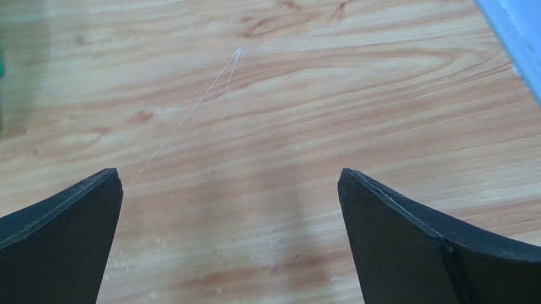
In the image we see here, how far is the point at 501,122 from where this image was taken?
266 mm

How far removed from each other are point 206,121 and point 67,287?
6.36 inches

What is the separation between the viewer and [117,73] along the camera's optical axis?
256mm

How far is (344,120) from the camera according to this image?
257 mm

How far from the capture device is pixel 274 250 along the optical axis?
22.2 centimetres

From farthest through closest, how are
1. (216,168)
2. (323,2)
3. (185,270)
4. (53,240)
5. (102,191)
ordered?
1. (323,2)
2. (216,168)
3. (185,270)
4. (102,191)
5. (53,240)

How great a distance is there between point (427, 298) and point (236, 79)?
0.201m

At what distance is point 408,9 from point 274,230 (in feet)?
0.655

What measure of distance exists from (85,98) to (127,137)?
0.144 feet

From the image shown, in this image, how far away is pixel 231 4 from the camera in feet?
0.938

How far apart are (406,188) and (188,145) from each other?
0.139m

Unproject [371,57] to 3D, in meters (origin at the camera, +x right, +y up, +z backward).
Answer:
(0.072, 0.068, -0.278)

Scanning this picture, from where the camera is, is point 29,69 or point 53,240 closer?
point 53,240

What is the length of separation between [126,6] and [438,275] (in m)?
0.280

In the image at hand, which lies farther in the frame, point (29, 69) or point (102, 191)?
point (29, 69)

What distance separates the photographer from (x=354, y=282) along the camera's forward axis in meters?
0.220

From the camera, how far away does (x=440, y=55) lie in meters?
0.283

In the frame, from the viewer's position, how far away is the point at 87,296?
0.365 feet

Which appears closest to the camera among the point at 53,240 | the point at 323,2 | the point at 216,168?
the point at 53,240

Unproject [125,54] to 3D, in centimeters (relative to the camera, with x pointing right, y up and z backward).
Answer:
(-10.5, 7.1, -26.2)

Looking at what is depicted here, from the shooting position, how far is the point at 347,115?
25.9cm

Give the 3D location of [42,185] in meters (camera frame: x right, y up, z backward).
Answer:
(-0.143, -0.021, -0.223)
